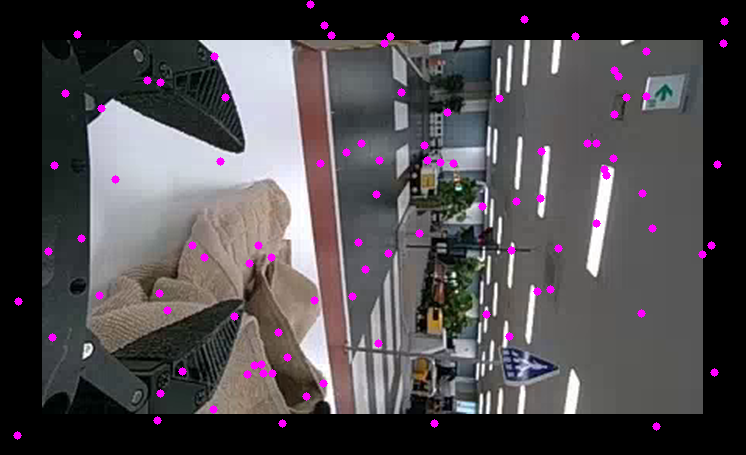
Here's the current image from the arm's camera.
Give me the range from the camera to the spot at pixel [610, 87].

Around 3.53 meters.

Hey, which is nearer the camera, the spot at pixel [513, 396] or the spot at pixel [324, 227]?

The spot at pixel [324, 227].

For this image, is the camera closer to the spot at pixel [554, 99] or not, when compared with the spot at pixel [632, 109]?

No.

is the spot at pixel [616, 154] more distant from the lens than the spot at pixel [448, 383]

No.

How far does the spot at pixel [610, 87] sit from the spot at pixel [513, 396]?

Around 7.09 meters.

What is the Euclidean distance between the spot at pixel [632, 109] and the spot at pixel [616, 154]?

Around 0.46 meters.

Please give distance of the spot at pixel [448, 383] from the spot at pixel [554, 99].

Around 8.17 meters.

